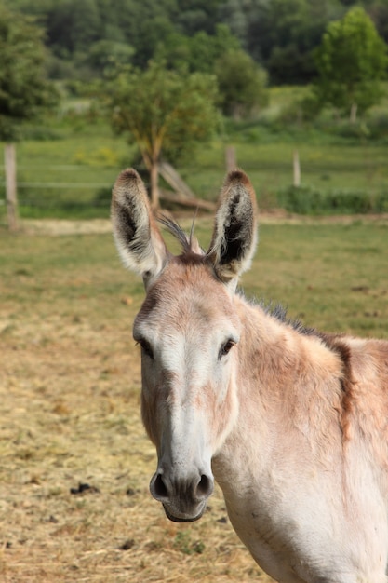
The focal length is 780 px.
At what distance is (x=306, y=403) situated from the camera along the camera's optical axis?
11.0 ft

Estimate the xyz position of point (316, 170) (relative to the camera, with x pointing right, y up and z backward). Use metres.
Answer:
(5.21, 5.11, -33.12)

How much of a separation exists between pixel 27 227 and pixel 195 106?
6653mm

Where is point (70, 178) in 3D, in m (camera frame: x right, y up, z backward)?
(-4.97, 4.54, -31.33)

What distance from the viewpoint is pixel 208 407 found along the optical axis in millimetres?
2977

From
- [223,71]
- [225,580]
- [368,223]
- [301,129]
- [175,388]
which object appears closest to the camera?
[175,388]

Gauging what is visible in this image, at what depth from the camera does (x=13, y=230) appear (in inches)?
795

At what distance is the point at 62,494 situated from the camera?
5707mm

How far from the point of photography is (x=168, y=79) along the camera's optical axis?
24.3 meters

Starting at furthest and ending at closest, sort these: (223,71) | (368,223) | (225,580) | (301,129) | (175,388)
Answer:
(223,71) > (301,129) > (368,223) > (225,580) > (175,388)

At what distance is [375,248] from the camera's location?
663 inches

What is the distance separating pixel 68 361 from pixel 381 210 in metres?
16.6

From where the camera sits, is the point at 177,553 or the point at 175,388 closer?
the point at 175,388

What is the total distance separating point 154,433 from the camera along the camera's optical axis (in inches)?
124

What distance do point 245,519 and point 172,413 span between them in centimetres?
67

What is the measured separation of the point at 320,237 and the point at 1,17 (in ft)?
43.1

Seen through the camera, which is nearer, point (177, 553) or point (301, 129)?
point (177, 553)

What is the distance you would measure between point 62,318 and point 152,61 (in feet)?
49.8

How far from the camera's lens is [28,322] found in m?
10.6

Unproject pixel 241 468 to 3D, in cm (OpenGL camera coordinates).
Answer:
(20, -73, -322)

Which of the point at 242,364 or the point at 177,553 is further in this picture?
the point at 177,553

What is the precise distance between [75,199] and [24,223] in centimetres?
349

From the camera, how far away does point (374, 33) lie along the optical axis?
74.1 m
